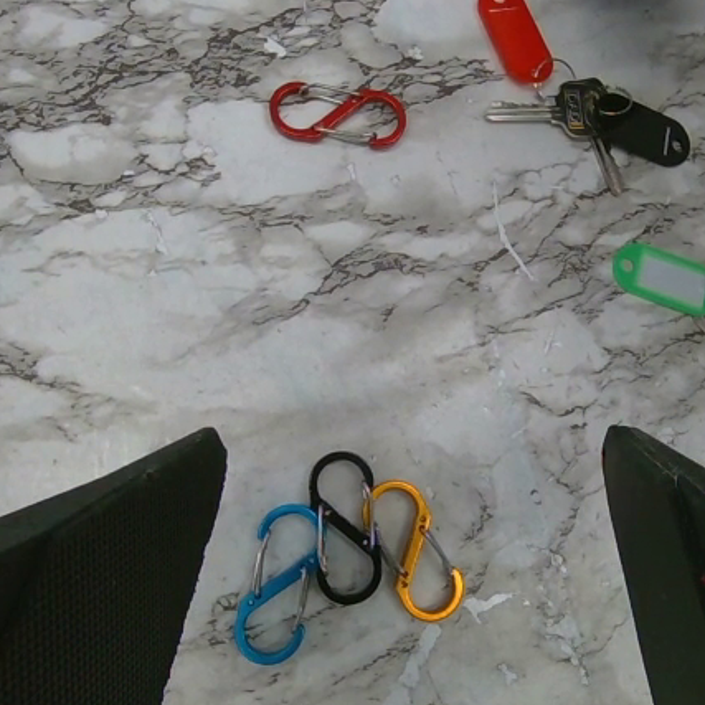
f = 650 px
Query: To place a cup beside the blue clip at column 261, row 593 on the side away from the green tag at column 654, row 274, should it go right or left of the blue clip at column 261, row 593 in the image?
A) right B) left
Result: B
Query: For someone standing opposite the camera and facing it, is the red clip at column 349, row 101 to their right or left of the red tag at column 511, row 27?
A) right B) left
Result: A
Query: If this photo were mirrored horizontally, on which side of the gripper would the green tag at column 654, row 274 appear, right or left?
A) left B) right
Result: A
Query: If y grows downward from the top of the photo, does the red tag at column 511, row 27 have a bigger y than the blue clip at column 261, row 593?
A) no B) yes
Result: A
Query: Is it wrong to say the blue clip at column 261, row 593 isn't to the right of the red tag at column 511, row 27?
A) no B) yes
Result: A
